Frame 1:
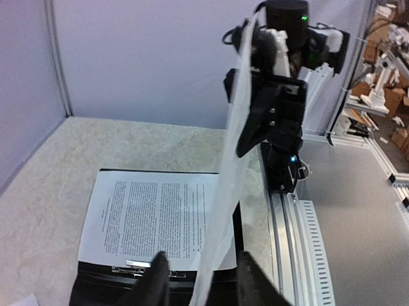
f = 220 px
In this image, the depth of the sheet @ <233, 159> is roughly 8.6 inches.
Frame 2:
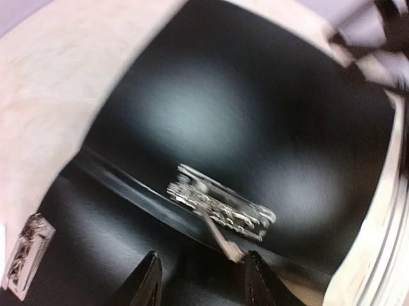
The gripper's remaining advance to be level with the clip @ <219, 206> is 3.9 inches.
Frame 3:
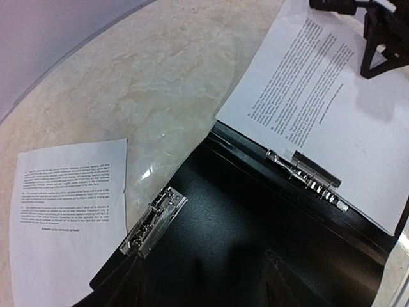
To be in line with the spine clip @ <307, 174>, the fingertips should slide 4.9 inches right.
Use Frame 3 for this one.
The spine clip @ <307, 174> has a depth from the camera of 9.4 inches.
